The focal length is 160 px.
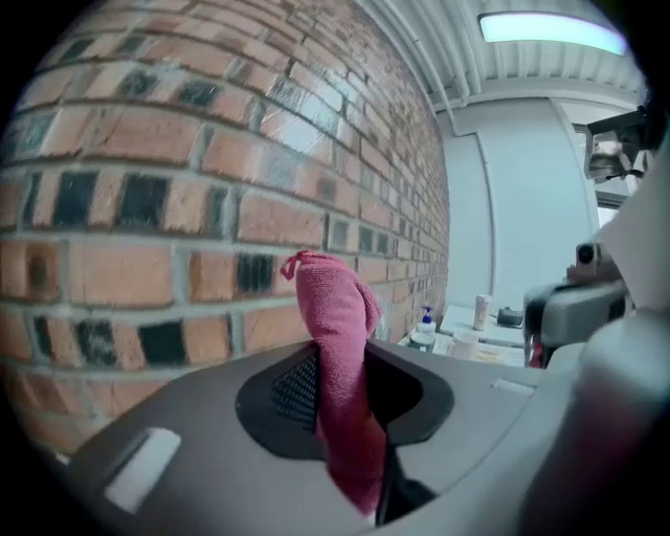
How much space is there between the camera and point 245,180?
138mm

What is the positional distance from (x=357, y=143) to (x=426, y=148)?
2.184 feet

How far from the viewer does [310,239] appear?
205 mm

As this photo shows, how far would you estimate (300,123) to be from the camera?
16.9 centimetres

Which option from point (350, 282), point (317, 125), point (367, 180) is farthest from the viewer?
point (367, 180)

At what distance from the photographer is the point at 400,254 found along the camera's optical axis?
41.9 cm

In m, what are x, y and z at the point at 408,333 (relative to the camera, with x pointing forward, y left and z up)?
(0.550, -0.280, -0.259)

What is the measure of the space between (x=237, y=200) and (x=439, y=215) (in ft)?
3.26

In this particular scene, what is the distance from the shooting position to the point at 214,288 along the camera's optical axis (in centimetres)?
12.9

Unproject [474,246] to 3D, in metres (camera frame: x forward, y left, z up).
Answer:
(1.019, -1.107, 0.157)

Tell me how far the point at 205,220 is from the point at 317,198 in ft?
0.46

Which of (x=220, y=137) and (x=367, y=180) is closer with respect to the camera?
(x=220, y=137)

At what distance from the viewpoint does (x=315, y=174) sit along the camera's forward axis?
0.651ft

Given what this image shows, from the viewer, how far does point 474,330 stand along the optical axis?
629mm

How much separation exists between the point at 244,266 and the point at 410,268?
1.588ft

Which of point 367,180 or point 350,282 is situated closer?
point 350,282

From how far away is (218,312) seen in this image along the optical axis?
0.433 ft

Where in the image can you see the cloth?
(340, 345)
